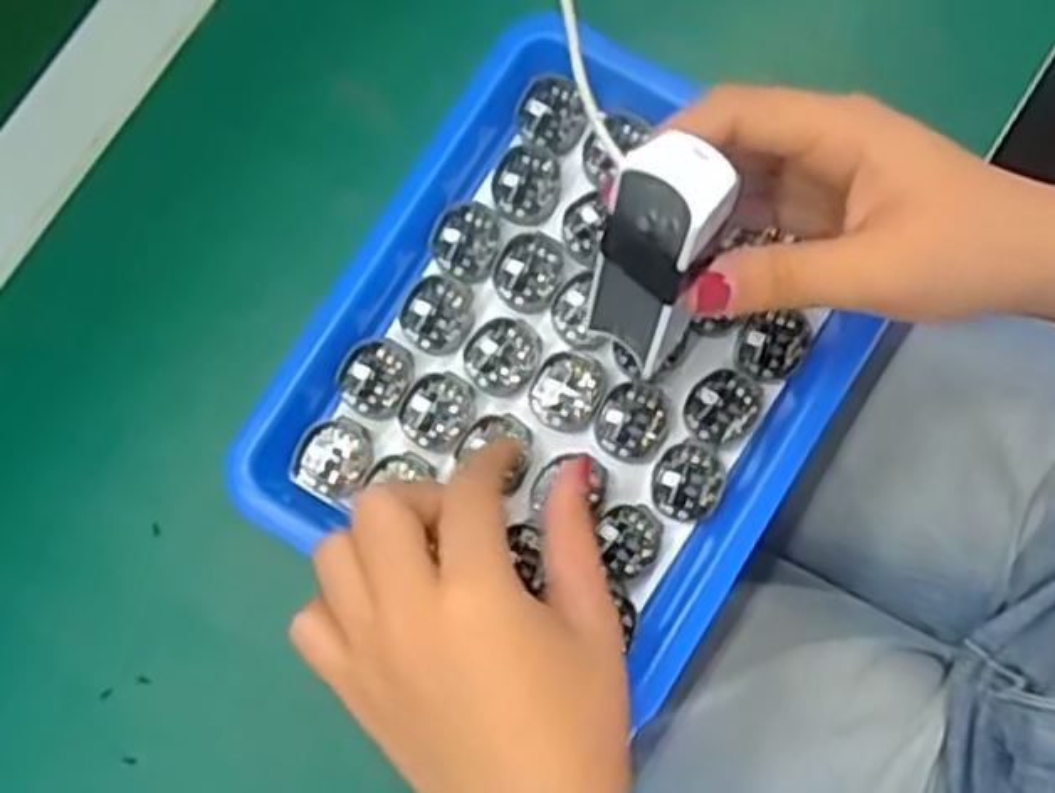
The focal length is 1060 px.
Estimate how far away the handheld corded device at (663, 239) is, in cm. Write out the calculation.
Edge pixels: (698, 136), (616, 341)
Real span ≈ 6.3 cm
Span in the image = √((698 - 616)² + (341 - 136)²) = 221 px
Distance from the camera = focal length × real span / span in the image = 1060 × 6.3 / 221 = 30.2 cm
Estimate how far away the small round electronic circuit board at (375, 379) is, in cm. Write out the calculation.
Edge pixels: (394, 341), (356, 411)
Real span ≈ 2.9 cm
Span in the image = √((394 - 356)² + (411 - 341)²) = 80 px
Distance from the camera = focal length × real span / span in the image = 1060 × 2.9 / 80 = 38.4 cm
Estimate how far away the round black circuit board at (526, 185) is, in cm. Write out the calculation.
Edge pixels: (526, 144), (526, 225)
Real span ≈ 3.1 cm
Span in the image = 225 - 144 = 81 px
Distance from the camera = focal length × real span / span in the image = 1060 × 3.1 / 81 = 40.6 cm
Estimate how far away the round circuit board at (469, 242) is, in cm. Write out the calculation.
Edge pixels: (465, 201), (466, 282)
Real span ≈ 3.1 cm
Span in the image = √((466 - 465)² + (282 - 201)²) = 81 px
Distance from the camera = focal length × real span / span in the image = 1060 × 3.1 / 81 = 40.6 cm
